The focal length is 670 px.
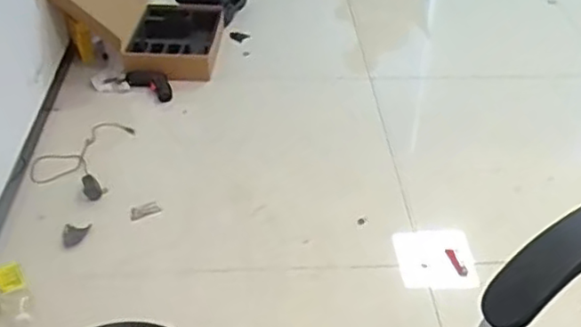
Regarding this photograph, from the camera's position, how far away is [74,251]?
142.3 cm

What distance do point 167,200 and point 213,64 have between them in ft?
1.921

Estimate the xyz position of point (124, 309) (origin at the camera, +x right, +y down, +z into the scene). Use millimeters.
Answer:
(-332, 292, 1344)

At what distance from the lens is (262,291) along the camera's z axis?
1.392 metres

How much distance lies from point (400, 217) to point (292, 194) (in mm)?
267

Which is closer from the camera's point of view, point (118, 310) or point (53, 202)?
point (118, 310)

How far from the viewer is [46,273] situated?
1.376m

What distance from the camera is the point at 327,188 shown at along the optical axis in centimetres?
161.0

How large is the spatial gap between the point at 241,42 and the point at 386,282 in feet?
3.832

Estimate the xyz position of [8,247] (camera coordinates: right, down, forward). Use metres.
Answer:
(-0.602, 0.179, 1.444)

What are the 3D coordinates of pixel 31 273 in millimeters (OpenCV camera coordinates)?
(-524, 222, 1367)

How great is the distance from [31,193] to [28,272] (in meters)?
0.283

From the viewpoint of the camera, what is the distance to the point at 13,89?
4.897 feet

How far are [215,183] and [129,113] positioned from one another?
0.413 meters

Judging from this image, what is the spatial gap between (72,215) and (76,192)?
7.4 cm

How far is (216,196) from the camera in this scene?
1.601 meters

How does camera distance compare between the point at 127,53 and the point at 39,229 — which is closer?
the point at 39,229

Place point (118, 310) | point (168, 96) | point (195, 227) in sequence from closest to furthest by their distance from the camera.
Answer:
point (118, 310)
point (195, 227)
point (168, 96)

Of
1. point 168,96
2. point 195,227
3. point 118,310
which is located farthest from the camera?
point 168,96

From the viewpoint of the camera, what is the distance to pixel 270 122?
1828 mm

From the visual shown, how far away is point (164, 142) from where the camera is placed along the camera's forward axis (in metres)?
1.802

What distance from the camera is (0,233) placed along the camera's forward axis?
4.800 ft
